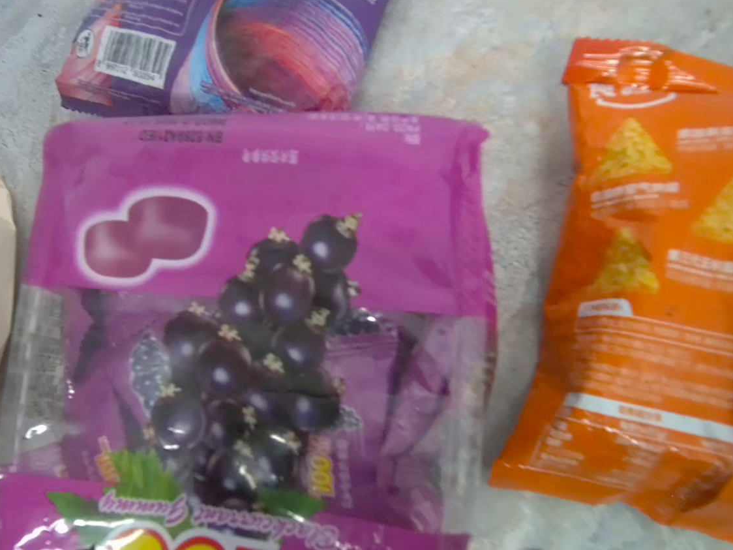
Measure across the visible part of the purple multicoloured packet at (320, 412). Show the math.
Real size ≈ 11.4 cm
Edge pixels: (65, 385), (480, 430)
Size in pixels = √((480 − 65)² + (430 − 385)²) = 417 px
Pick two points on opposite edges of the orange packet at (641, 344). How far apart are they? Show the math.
Real size ≈ 13.6 cm
Edge pixels: (613, 500), (694, 57)
Size in pixels = √((694 − 613)² + (500 − 57)²) = 450 px
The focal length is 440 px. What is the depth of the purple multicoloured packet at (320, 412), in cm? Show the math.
Distance from the camera = focal length × real size / size in pixels = 440 × 11.4 / 417 = 12.0 cm
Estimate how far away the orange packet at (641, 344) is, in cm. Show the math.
Distance from the camera = focal length × real size / size in pixels = 440 × 13.6 / 450 = 13.3 cm
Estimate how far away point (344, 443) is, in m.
0.114
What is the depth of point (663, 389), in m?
0.123
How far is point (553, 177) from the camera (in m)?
0.166
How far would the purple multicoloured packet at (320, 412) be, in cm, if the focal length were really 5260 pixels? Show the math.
Distance from the camera = focal length × real size / size in pixels = 5260 × 11.4 / 417 = 143.8 cm
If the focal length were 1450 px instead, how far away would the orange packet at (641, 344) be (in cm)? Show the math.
Distance from the camera = focal length × real size / size in pixels = 1450 × 13.6 / 450 = 43.8 cm
